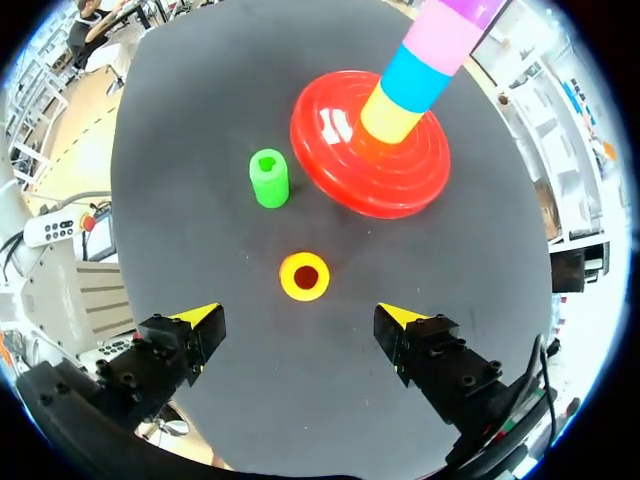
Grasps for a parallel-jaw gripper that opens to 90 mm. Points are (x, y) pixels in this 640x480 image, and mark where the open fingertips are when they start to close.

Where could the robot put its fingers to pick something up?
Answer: [[241, 190], [301, 179]]

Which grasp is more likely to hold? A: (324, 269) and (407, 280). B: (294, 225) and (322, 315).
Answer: B

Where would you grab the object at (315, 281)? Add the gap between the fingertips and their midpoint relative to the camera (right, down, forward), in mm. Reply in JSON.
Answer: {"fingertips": [[278, 300], [324, 247]], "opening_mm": 49, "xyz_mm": [-4, 28, 144]}

